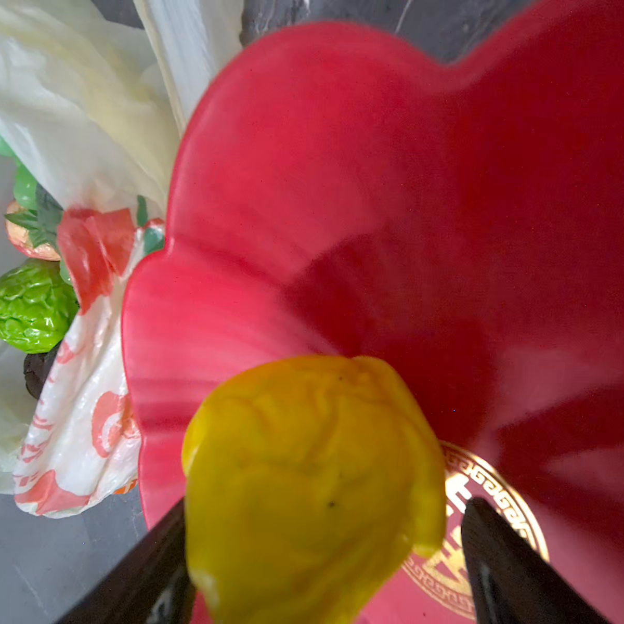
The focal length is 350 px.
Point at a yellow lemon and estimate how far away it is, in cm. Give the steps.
Location: (310, 487)
Opposite edges: (185, 494), (444, 486)
Apparent size = √((444 - 185)² + (494 - 486)²) = 259 px
Physical size ≈ 6.1 cm
Depth = focal length · physical size / apparent size = 350 · 6.1 / 259 = 8.2 cm
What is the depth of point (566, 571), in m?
0.097
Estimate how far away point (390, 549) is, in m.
0.082
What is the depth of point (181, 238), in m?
0.101
